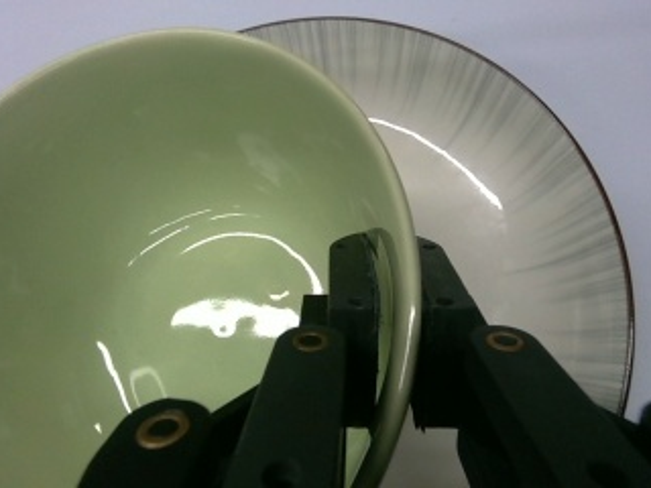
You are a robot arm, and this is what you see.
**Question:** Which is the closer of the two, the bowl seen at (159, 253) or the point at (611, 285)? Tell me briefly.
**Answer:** The nearer one is the point at (611, 285).

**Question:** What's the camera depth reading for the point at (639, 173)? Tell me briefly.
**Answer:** The depth is 5.2 inches.

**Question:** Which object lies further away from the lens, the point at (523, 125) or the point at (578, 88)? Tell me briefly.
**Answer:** The point at (578, 88) lies farther out.

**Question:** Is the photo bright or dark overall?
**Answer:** Bright

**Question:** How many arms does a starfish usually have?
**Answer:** Most starfish have five arms.

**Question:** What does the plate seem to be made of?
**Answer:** Glazed ceramic

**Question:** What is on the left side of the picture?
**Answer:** It is a shiny green bowl held at its rim by the gripper.

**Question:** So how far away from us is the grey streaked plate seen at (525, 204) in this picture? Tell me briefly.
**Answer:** 4.9 inches or so.

